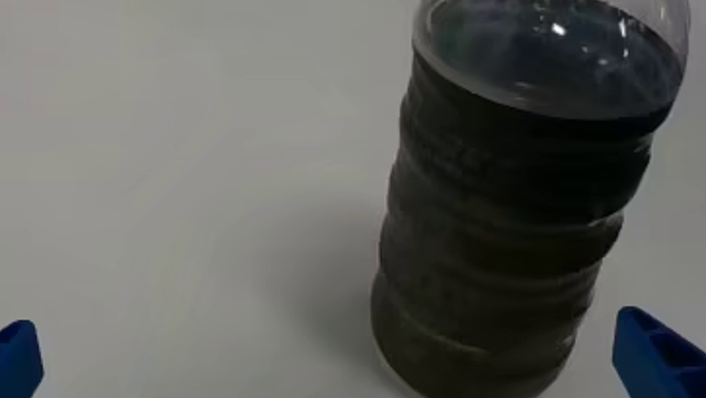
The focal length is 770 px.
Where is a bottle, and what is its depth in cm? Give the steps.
Pixel: (543, 67)
Edge pixels: (412, 72), (665, 112)
Apparent span = sqrt((665 - 412)^2 + (112 - 72)^2) = 256 px
Actual span ≈ 6.1 cm
Depth = focal length * actual span / apparent span = 770 * 6.1 / 256 = 18.3 cm
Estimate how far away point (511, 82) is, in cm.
17.4
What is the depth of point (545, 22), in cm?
17.2
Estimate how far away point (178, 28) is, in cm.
43.0
